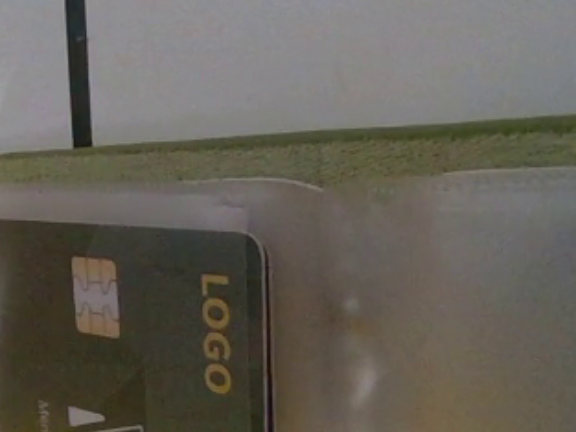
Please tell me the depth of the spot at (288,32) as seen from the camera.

Close to 95 millimeters.

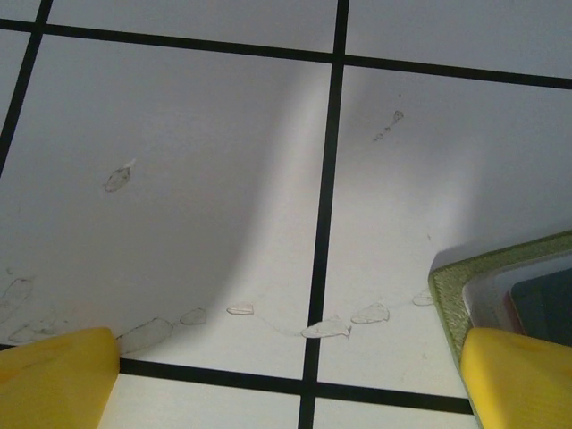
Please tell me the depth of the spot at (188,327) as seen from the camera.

Close to 97 millimeters.

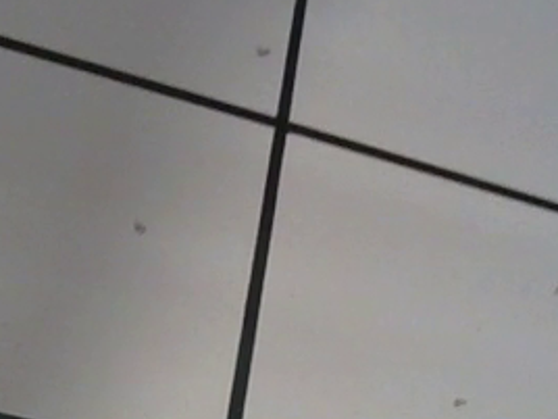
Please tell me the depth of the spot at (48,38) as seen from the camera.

Close to 226 millimeters.

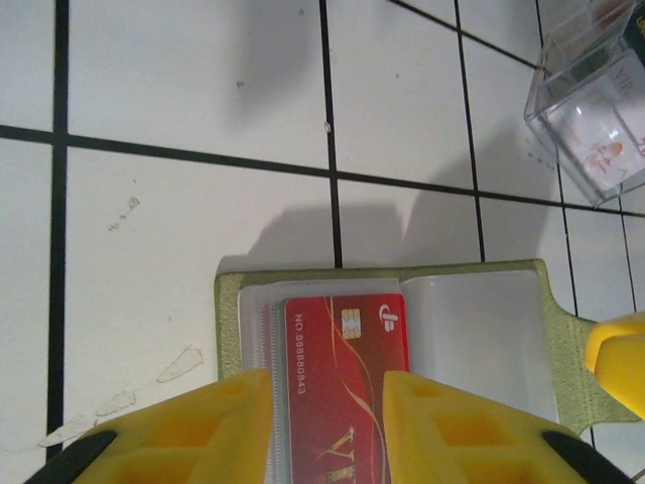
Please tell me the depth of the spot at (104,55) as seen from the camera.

Close to 128 millimeters.

